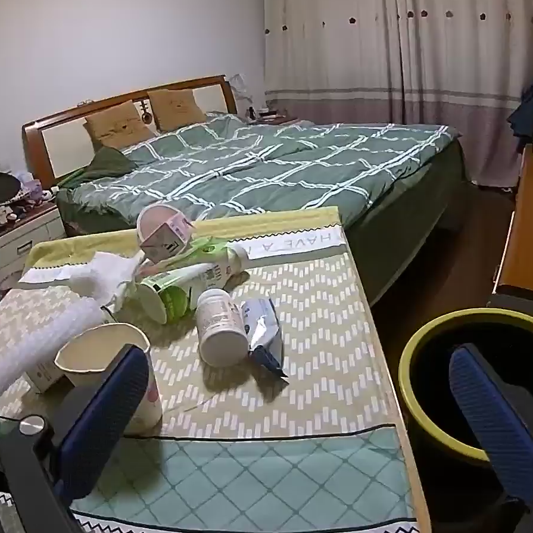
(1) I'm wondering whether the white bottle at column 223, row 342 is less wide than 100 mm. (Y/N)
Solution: Y.
